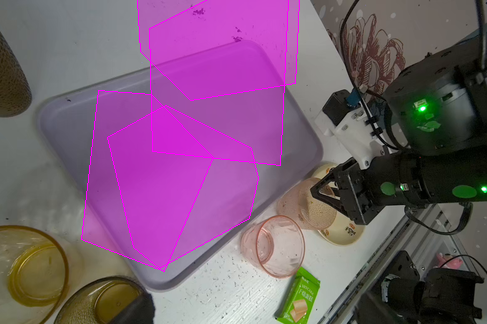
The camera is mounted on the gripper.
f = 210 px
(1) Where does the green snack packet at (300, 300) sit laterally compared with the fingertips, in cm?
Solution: right 7.4 cm
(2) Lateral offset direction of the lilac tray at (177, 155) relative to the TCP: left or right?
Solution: left
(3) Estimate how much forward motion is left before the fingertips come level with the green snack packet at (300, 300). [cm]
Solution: approx. 15.7 cm
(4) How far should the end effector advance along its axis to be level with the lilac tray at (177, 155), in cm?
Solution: approx. 24.2 cm
